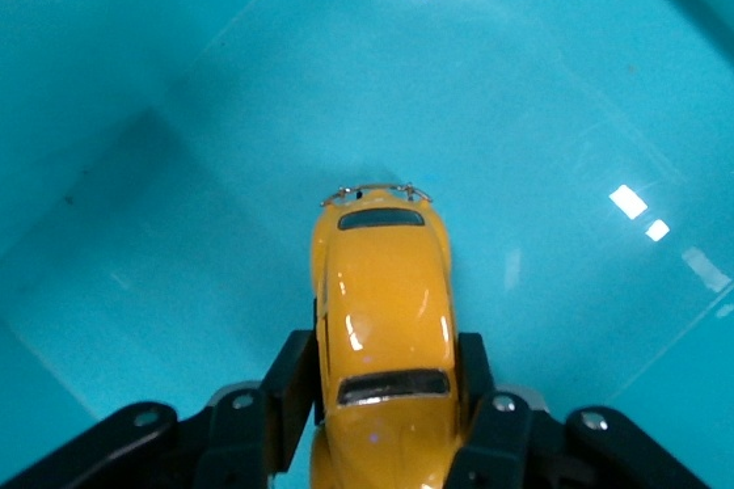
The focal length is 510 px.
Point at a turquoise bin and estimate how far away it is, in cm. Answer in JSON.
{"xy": [581, 49], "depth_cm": 20.2}
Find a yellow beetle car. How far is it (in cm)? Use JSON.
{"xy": [388, 433], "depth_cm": 12.7}
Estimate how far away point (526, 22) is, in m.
0.203
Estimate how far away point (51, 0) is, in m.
0.137
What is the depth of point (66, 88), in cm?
16.5
